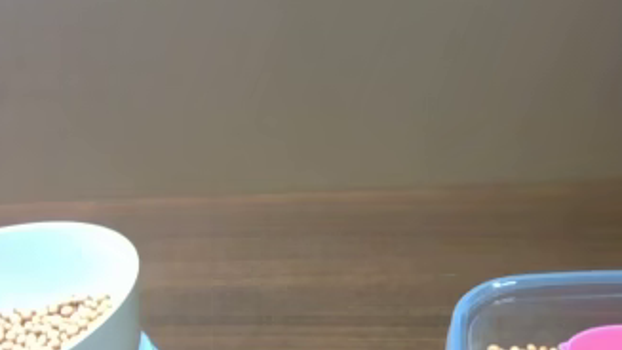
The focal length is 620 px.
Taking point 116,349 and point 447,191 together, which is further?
point 447,191

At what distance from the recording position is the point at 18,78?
66.2 cm

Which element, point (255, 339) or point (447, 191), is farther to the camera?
point (447, 191)

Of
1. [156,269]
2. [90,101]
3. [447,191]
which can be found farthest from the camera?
[90,101]

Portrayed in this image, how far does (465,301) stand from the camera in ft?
1.004

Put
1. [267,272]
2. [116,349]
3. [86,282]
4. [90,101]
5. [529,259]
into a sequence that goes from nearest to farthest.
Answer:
[116,349]
[86,282]
[529,259]
[267,272]
[90,101]

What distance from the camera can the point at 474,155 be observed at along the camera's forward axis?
60.1 cm

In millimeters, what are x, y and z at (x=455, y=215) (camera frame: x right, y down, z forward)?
(134, 38, 555)

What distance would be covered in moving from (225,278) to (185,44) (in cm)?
23.6

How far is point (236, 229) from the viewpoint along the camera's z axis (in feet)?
1.936

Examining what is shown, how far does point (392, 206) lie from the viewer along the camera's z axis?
0.589m

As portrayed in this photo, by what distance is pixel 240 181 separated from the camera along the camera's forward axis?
662 mm

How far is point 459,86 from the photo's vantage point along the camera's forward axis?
57.6 cm

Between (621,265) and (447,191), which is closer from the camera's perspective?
(621,265)

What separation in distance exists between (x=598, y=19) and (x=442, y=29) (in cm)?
14.0

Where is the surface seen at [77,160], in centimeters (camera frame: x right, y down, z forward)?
(-24.0, -1.4, 68.8)

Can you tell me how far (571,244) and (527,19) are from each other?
20.6 cm

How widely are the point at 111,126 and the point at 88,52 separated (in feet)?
0.247

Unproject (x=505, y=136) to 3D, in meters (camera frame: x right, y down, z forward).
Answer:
(0.190, -0.038, 0.586)

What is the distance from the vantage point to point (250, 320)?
44.8 centimetres

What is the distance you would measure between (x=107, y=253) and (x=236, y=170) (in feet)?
0.954

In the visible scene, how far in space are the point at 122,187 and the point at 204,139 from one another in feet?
0.366

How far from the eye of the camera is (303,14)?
57.9cm
